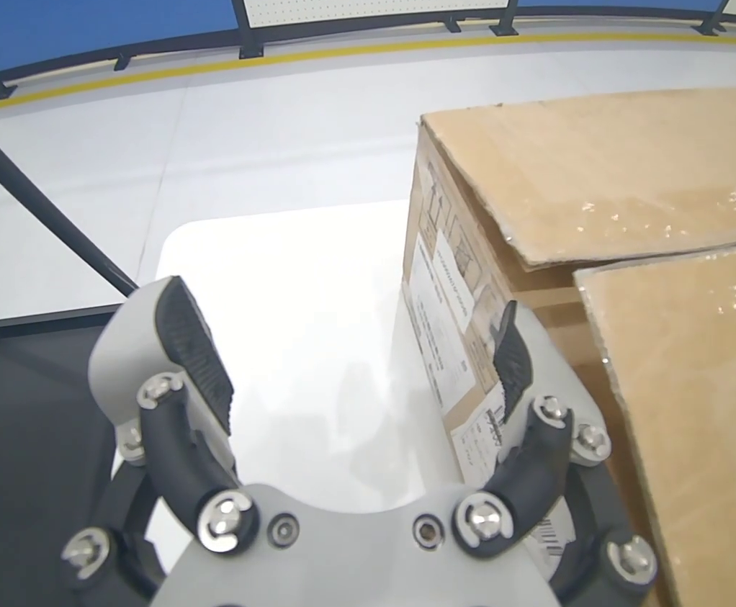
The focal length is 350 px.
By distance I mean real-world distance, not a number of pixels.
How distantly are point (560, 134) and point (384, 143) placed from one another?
1413mm

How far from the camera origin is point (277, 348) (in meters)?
0.289

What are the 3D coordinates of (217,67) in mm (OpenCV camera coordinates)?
(-826, -1300, 1765)

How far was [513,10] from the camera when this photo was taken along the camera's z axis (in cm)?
183.0

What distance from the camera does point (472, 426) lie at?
0.652 feet

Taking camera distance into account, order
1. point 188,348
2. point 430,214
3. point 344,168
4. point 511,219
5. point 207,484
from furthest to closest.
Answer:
point 344,168 > point 430,214 > point 511,219 > point 188,348 > point 207,484

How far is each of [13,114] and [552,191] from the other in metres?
2.641

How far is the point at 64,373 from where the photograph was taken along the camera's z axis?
20.87 inches

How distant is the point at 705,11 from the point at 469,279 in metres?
3.281

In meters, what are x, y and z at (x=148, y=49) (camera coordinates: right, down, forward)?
(-1.236, -1.430, 1.757)

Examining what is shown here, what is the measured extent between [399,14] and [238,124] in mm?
1144

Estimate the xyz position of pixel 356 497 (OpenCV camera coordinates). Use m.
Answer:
(-0.008, 0.131, 0.235)

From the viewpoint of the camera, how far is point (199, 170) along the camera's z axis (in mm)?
1362

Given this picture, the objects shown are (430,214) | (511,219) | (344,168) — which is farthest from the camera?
(344,168)

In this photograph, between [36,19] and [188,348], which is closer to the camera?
[188,348]

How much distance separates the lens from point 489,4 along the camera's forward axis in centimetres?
180.5

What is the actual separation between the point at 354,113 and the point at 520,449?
1722mm

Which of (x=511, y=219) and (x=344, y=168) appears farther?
(x=344, y=168)

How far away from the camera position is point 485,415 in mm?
179

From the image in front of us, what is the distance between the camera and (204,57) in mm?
1826

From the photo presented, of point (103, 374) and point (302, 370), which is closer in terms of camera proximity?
point (103, 374)

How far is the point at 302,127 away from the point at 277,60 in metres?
0.662

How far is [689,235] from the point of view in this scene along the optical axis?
11.0cm
